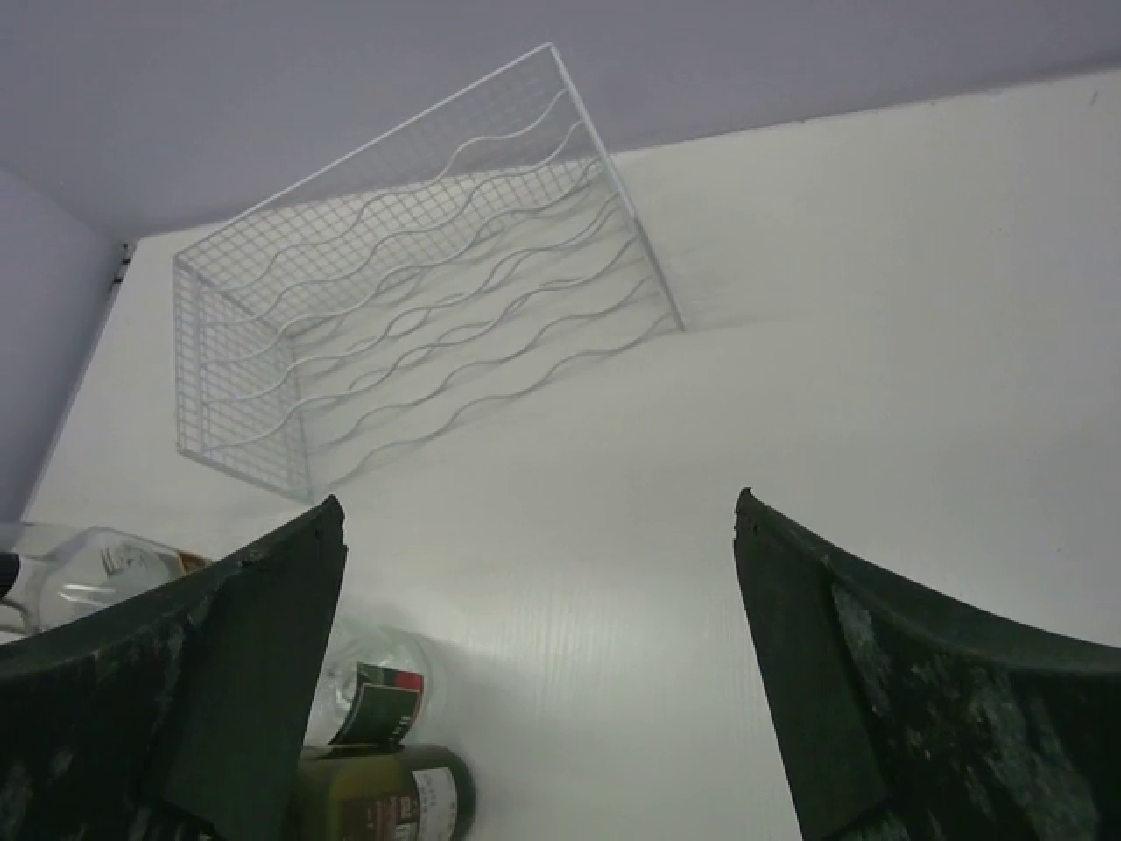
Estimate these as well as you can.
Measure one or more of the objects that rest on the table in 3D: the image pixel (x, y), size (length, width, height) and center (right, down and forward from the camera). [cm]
- white wire rack: [487, 246]; [46.7, 38.6, 11.9]; [-18.5, -17.1, 64.9] cm

